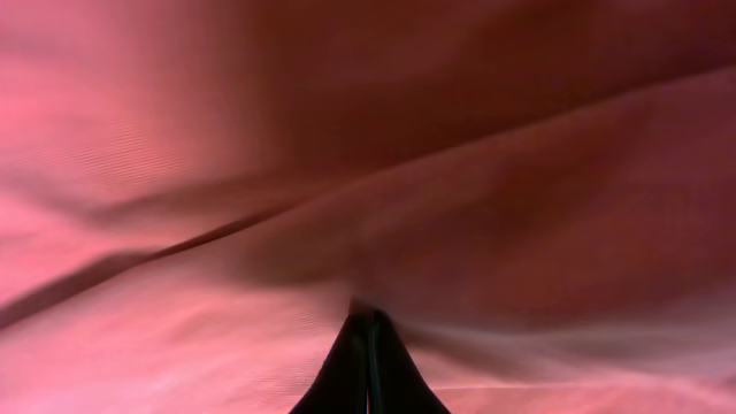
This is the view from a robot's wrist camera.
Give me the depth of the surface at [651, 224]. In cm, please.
That's 7.6 centimeters.
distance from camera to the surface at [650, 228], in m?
0.077 meters, roughly.
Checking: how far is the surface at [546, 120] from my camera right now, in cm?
Roughly 7.4 centimeters from the viewpoint.
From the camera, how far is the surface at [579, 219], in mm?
It's roughly 80 millimeters from the lens.
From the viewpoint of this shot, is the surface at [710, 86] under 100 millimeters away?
Yes.
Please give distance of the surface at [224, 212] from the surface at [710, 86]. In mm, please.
About 109 millimeters.
